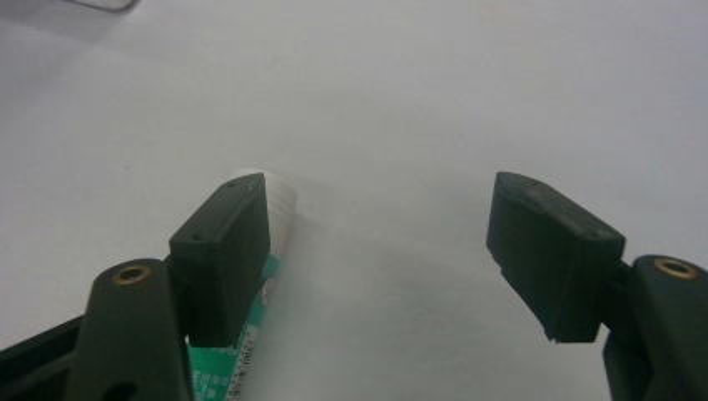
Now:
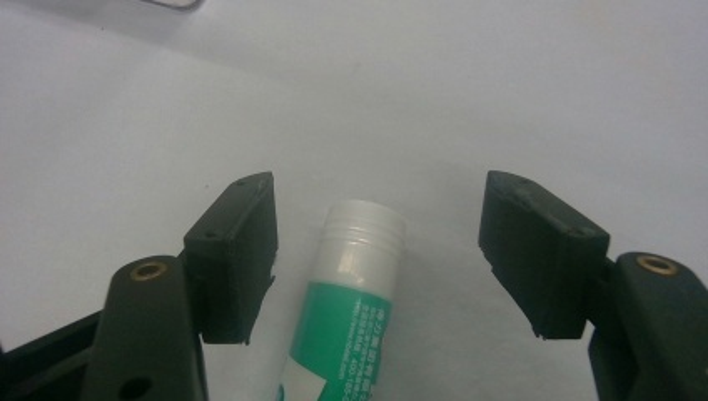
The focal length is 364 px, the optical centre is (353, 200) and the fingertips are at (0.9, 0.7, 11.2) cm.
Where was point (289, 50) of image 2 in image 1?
[213, 47]
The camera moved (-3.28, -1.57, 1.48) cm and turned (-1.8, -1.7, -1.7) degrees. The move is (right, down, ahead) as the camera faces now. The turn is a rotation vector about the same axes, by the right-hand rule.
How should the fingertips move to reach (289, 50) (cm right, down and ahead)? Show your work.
In image 1: (213, 47)
Lens distortion: small
With the camera's turn undone = (213, 47) rotated by (1.8, 1.7, 1.7) degrees = (228, 31)
Parallax in x = 228 - 289 = -61 px
Pixels from centre = 228 - 353 = -125 px
Depth = (focal length · move right - pixels from centre · move ahead) / parallax = (364 · (-3.28) - (-125) · 1.48) / (-61) = (-1193.92 - (-185)) / (-61) = -1008.92 / (-61) = 16.5 cm
Right of the camera = (x - centre x) · depth / focal length = (289 - 353) · 16.5 / 364 = -2.9 cm
Down from the camera = (y - centre y) · depth / focal length = (50 - 200) · 16.5 / 364 = -6.8 cm
Offset = (right, down, depth) - fingertips = (-2.9, -6.8, 16.5) - (0.9, 0.7, 11.2) = (-3.8, -7.5, 5.3) cm
Between the fingers? no
